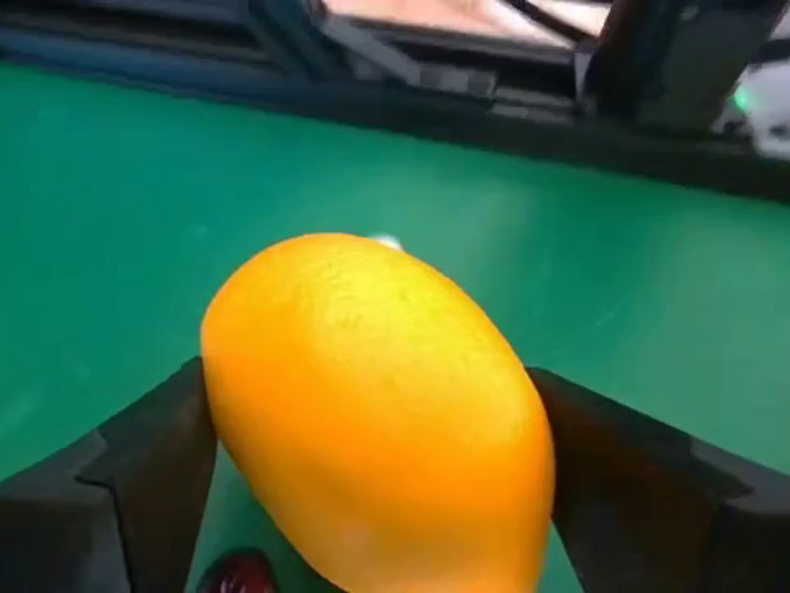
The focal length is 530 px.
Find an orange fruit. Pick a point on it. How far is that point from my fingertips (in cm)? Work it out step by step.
Where the fingertips would meet: pixel (382, 389), depth ~ 10.9 cm
Orange fruit: pixel (377, 409), depth ~ 7.9 cm
Forward = object depth - fingertip depth = 7.9 - 10.9 = -3.0 cm
Right of the fingertips ~ -0.4 cm
Down from the fingertips ~ -0.2 cm
Straight-line distance = sqrt(forward**2 + right**2 + down**2) = sqrt((-3.0)**2 + (-0.4)**2 + (-0.2)**2) = 3.0 cm
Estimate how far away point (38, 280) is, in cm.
16.6
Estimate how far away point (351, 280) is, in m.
0.09
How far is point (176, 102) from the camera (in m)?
0.24
